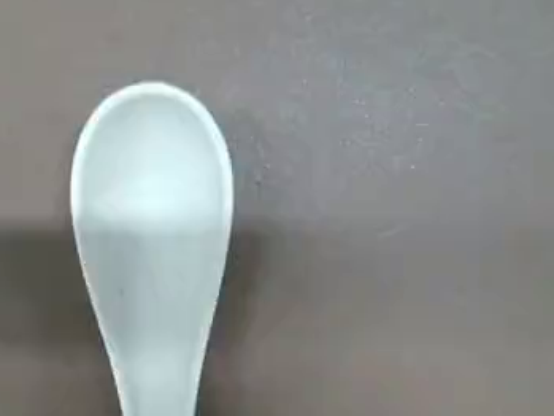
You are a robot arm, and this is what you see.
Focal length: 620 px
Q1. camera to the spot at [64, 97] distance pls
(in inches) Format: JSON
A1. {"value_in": 5.7}

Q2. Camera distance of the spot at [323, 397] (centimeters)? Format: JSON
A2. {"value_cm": 15.3}

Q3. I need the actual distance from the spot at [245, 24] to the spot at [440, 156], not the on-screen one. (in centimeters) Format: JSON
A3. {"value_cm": 5.7}

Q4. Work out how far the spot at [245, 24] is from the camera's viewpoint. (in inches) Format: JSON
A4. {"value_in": 5.9}

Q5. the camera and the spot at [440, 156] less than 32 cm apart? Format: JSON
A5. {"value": true}

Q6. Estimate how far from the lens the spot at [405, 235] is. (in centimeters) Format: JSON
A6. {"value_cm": 15.5}

